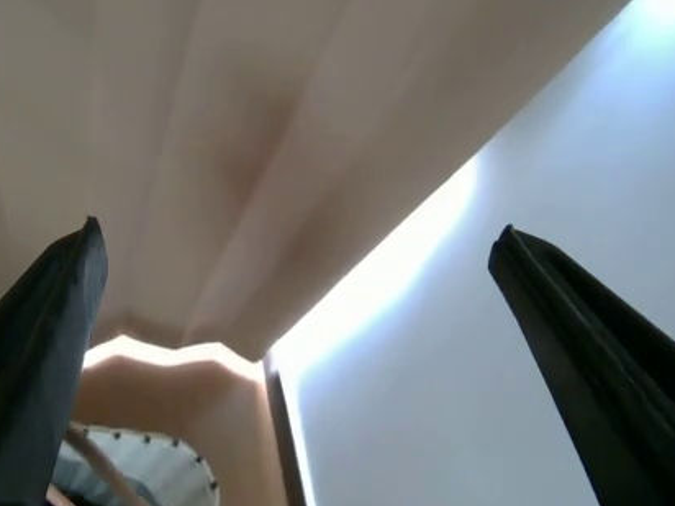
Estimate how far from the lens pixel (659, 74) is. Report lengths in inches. 19.9 in.
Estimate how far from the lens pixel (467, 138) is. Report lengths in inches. 24.9 in.
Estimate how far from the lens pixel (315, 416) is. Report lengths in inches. 39.3 in.
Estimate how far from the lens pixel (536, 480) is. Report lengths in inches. 23.3 in.
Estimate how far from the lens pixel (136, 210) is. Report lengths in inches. 24.8 in.
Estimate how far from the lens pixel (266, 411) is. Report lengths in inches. 45.3 in.
